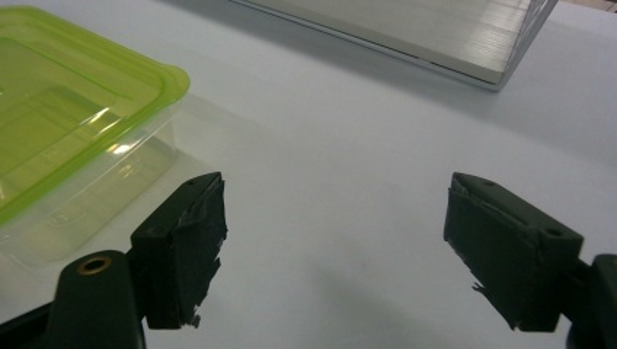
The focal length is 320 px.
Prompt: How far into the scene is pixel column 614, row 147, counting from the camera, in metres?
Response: 0.201 metres

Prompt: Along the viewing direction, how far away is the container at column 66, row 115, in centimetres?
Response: 20.3 centimetres

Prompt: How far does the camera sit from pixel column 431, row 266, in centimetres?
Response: 15.1 centimetres

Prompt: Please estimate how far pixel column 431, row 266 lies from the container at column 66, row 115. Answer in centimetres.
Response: 23.7 centimetres

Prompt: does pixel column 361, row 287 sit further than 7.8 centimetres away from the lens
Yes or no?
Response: Yes

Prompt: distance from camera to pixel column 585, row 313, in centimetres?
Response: 6.1 centimetres

